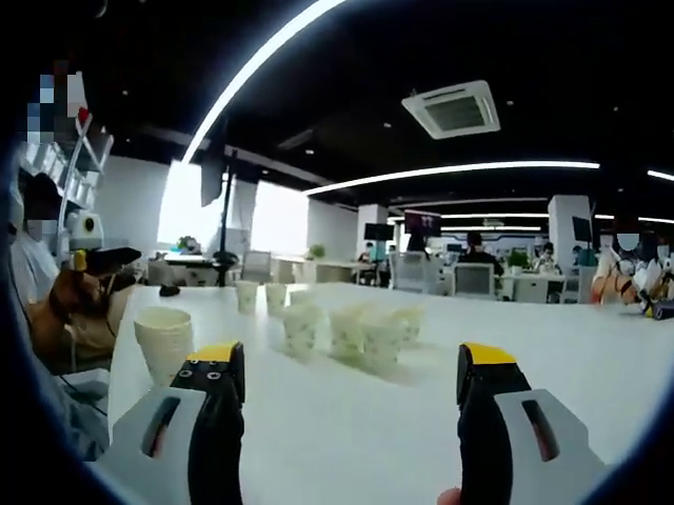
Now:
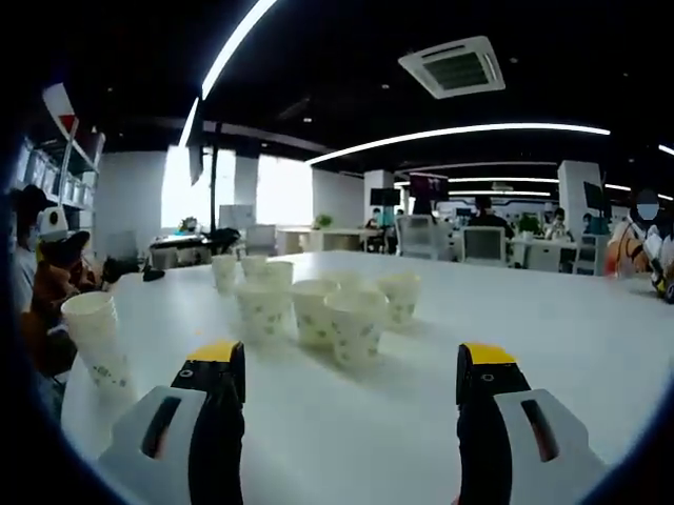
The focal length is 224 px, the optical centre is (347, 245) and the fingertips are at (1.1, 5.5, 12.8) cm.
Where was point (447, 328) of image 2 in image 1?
[441, 352]
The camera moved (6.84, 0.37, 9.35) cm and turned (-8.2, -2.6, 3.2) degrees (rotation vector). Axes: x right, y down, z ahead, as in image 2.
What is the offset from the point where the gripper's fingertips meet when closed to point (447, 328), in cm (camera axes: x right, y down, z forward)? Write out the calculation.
In image 1: (441, 352)
Lens distortion: too large to triangulate
Depth by eye ≈ 32.1 cm
Right of the camera ≈ 16.3 cm
Down from the camera ≈ 13.6 cm
Offset = (right, down, depth) - fingertips = (16.3, 13.6, 32.1) - (1.1, 5.5, 12.8) = (15.2, 8.1, 19.3) cm
Would closing now pinch that exact spot? no
